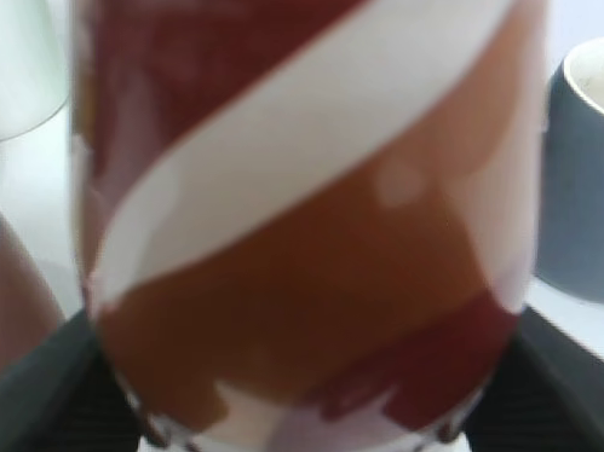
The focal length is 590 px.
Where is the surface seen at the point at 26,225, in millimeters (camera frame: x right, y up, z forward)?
(-120, 1, 263)

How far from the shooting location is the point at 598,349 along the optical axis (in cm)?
23.0

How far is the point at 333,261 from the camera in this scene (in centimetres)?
6.8

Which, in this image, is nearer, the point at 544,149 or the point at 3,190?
the point at 544,149

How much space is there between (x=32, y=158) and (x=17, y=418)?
0.813 ft

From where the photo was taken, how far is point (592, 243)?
0.221 meters

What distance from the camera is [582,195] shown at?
213 millimetres

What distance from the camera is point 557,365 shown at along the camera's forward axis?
80 millimetres

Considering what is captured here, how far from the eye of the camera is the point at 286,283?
68 millimetres

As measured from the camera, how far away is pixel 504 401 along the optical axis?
92mm

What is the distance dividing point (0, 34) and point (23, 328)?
0.580ft

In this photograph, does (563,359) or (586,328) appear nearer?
(563,359)

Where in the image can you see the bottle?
(309, 162)

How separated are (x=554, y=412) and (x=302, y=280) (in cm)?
3.7

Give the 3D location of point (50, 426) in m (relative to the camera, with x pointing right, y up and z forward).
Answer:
(-0.031, -0.024, 0.075)

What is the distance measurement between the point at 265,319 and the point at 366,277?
0.041ft

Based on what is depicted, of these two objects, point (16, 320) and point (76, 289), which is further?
point (76, 289)

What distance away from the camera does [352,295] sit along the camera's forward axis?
6.9 cm
